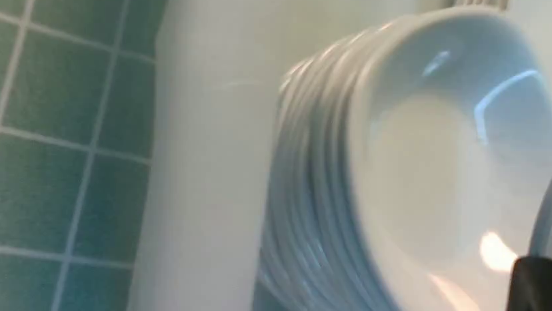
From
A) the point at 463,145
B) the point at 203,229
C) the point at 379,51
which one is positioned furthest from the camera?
the point at 463,145

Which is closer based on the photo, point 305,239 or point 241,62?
point 241,62

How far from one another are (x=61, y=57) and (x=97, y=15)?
0.026m

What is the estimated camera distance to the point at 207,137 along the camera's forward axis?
15.0cm

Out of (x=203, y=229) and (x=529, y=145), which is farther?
(x=529, y=145)

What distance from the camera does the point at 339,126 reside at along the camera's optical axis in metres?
0.202

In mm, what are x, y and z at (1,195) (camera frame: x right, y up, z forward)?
(-105, -15, 247)

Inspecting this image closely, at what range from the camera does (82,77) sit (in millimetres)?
268

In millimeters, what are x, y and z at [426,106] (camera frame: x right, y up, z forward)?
(60, 20, 237)

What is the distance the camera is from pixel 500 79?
0.814 feet

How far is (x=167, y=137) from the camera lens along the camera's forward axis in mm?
156

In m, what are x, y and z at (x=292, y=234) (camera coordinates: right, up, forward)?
(0.006, -0.029, 0.225)

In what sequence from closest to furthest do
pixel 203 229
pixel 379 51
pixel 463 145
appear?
pixel 203 229, pixel 379 51, pixel 463 145

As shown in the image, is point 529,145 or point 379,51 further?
point 529,145

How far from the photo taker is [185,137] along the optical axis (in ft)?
0.498

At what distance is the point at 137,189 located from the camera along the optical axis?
0.893 ft

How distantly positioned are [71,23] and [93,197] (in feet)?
0.246

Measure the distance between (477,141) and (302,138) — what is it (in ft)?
0.278

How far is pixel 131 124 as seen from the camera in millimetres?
275

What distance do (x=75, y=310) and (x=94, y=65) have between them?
102 mm

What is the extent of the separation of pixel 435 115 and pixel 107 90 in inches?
5.57

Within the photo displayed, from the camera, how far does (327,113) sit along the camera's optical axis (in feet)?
0.688
